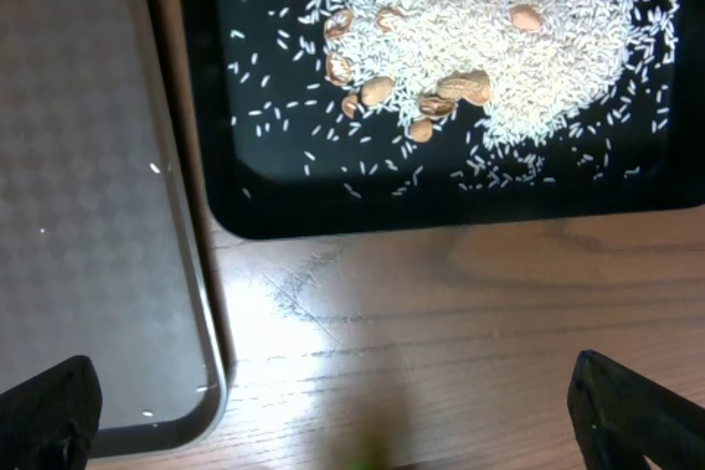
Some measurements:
How far to the left or right of where the gripper is pointing is the black tray seen at (686, 159) in cm? Reply in plain English.
The side offset from the fingertips to the black tray seen at (686, 159) works out to 20.5 cm right.
tcp to the black tray seen at (686, 159) along the approach axis, how far
Report lengths in cm. Reply in plain English.
Only counting the approach direction, the black tray seen at (686, 159) is forward of the fingertip plane by 18.9 cm.
